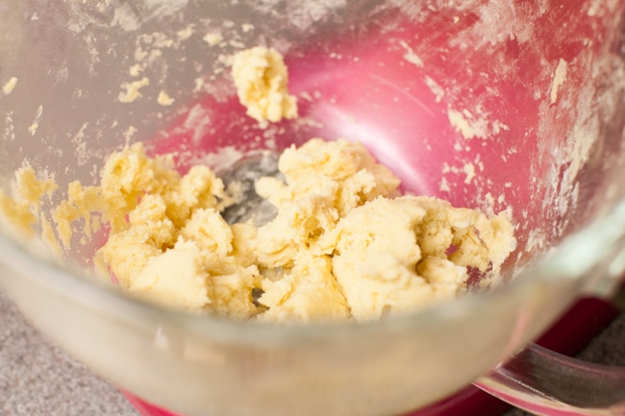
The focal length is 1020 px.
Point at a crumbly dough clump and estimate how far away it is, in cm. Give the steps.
Position in the image: (263, 85)
Endpoints: (247, 49), (279, 120)
Size in the image = √((279 - 247)² + (120 - 49)²) = 78 px
True size ≈ 3.0 cm
Depth = focal length × true size / size in the image = 1020 × 3.0 / 78 = 39.2 cm
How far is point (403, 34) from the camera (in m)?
0.382
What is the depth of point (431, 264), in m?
0.325
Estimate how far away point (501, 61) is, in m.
0.354
